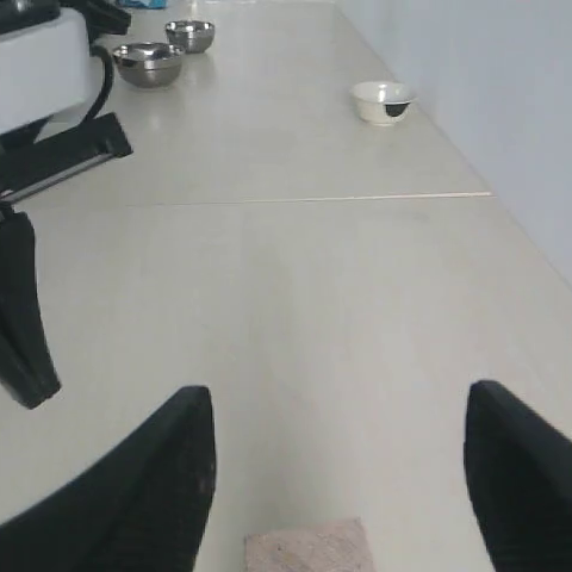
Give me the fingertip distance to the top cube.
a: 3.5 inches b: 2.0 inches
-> a
